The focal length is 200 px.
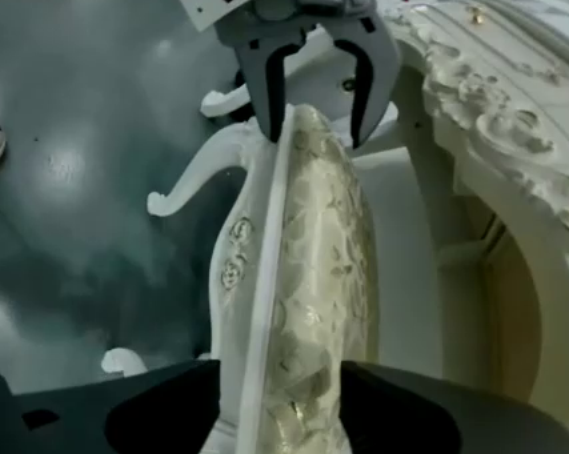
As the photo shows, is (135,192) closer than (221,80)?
Yes

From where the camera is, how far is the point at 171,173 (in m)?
0.505

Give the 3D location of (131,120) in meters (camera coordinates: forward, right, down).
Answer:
(0.436, -0.392, -0.293)

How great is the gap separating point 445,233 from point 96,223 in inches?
26.82

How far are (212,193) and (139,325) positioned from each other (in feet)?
1.364

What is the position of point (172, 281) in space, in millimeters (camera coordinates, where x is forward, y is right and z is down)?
(448, -278, 128)

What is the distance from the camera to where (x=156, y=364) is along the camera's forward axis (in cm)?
35.8

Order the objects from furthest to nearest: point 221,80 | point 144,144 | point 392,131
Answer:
point 221,80, point 392,131, point 144,144

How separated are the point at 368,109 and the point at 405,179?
53.2 centimetres

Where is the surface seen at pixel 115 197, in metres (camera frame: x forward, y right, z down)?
(0.378, -0.375, -0.079)

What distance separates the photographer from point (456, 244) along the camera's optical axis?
28.6 centimetres

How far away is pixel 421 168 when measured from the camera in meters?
0.436

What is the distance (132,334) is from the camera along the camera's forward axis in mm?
338

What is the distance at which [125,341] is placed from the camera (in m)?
0.322

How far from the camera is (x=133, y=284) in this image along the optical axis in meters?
0.372

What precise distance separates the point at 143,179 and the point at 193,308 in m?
0.354

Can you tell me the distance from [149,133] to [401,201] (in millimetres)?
722

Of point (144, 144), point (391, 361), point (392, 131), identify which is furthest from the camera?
point (392, 131)

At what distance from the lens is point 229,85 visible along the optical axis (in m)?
0.767

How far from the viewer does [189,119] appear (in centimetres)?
58.5

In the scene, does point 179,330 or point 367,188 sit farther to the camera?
point 367,188

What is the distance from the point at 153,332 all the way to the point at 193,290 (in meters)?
0.146

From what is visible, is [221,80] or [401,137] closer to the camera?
[401,137]
